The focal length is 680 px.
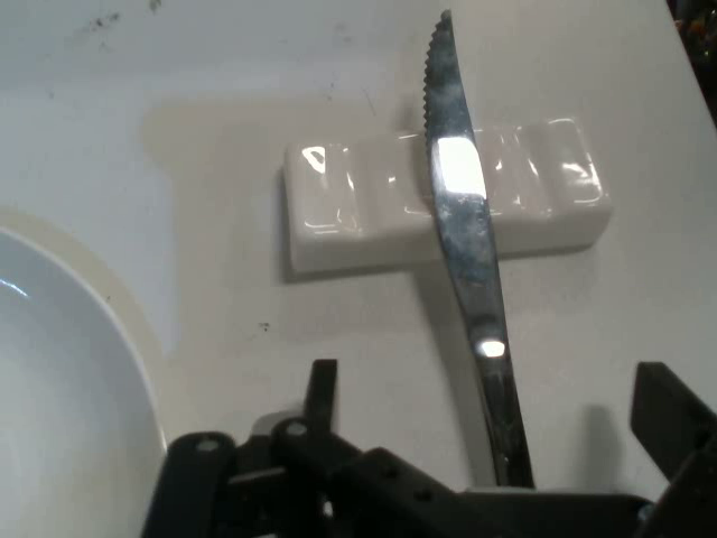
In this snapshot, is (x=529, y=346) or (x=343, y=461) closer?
(x=343, y=461)

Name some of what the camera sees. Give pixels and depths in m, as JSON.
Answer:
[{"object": "serrated blade", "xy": [453, 168], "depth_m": 0.201}]

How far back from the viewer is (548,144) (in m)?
0.212

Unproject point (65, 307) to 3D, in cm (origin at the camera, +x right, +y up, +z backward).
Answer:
(-7.9, -1.1, -18.5)

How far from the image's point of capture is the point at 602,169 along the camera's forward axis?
23.2cm

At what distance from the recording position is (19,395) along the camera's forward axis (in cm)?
18.8

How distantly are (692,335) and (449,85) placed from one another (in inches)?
4.23

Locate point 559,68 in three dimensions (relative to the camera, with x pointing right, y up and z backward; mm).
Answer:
(72, 72, -246)

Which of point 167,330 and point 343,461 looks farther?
point 167,330

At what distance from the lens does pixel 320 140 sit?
0.757 feet

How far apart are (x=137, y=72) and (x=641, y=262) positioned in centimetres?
18.1

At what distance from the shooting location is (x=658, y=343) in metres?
0.209

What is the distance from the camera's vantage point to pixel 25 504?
178 mm

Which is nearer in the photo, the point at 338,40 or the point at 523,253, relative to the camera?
the point at 523,253

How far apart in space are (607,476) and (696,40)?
45.0 centimetres

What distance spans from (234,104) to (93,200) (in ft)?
0.186

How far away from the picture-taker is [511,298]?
0.697 ft

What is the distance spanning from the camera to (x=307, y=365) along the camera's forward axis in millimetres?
202
